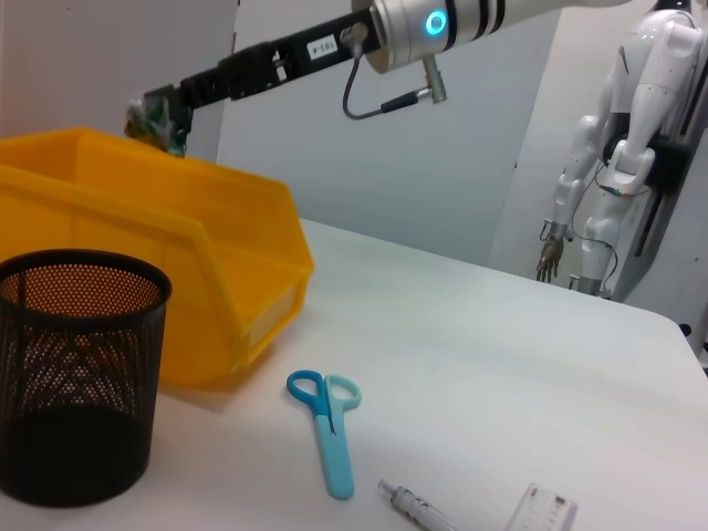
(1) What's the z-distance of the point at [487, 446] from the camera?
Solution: approximately 458 millimeters
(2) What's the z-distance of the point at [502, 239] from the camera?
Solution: approximately 2719 millimeters
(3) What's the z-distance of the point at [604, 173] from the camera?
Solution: approximately 1778 millimeters
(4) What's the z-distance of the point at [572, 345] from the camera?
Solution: approximately 653 millimeters
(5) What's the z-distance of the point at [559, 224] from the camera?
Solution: approximately 2406 millimeters
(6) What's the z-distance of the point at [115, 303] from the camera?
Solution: approximately 374 millimeters
